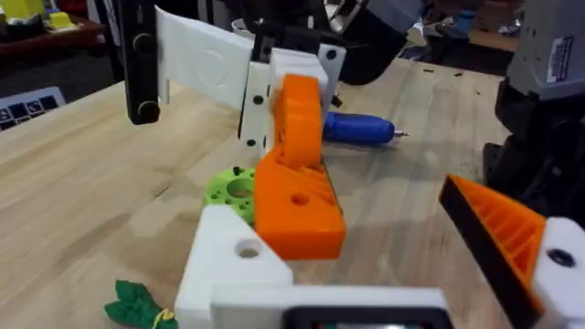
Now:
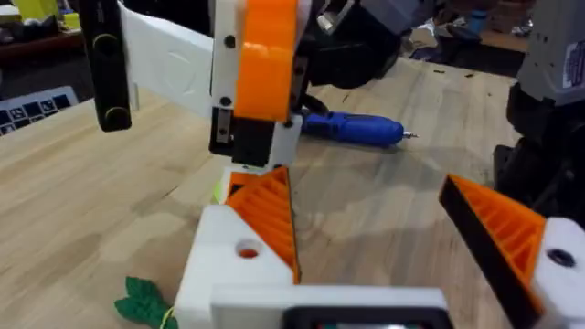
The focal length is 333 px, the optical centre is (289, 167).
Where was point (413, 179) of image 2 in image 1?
[404, 178]
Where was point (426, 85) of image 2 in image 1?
[416, 84]
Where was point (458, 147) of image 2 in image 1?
[448, 145]
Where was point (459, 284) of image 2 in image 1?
[451, 281]
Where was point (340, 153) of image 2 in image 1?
[332, 152]
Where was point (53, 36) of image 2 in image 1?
[39, 35]
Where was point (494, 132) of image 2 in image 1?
[483, 130]
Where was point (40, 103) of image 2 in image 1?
[26, 104]
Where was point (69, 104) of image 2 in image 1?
[56, 105]
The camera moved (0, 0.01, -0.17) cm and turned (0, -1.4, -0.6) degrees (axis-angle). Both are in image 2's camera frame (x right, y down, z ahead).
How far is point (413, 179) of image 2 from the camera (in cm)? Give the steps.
Match in image 1: (404, 178)
Lens distortion: small
Without the rotation = (404, 178) rotated by (0, 1.4, 0.6) degrees = (413, 179)
Parallax in x = 413 - 413 = 0 px, too small to triangulate
Estimated depth ≈ 47.4 cm
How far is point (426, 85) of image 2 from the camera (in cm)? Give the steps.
Match in image 1: (416, 84)
Lens distortion: small
Without the rotation = (416, 84) rotated by (0, 1.4, 0.6) degrees = (426, 85)
Parallax in x = 426 - 426 = 0 px, too small to triangulate
Estimated depth ≈ 75.2 cm
